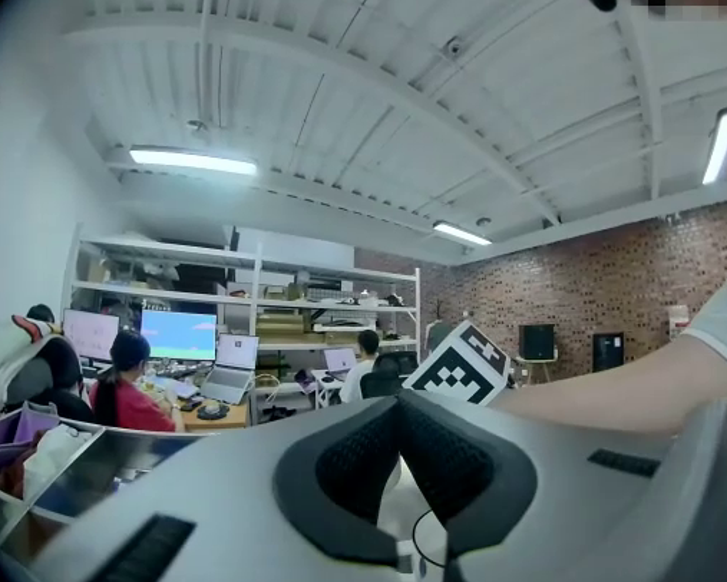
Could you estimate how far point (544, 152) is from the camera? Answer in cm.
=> 137.9
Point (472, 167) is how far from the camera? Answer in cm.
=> 191.5
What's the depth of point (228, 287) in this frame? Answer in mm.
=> 3249
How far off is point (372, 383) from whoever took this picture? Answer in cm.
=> 122.5
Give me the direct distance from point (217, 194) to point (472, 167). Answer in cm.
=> 301.6
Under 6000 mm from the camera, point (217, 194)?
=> Yes.
